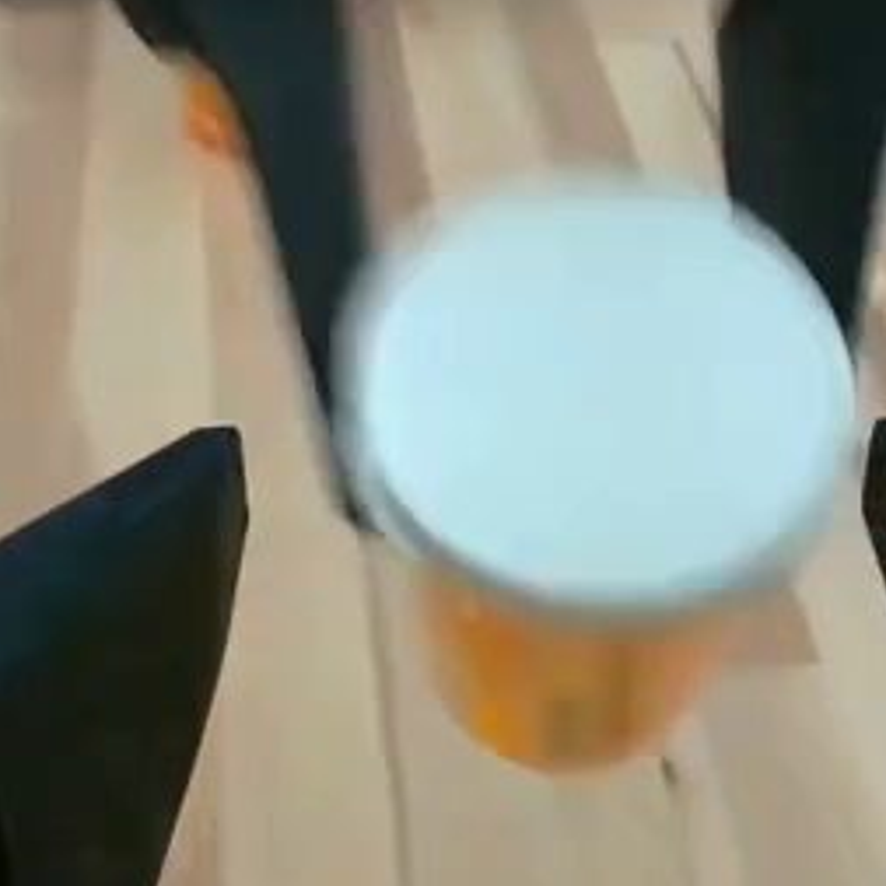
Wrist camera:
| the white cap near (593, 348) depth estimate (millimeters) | 93 |
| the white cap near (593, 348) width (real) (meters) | 0.04 |
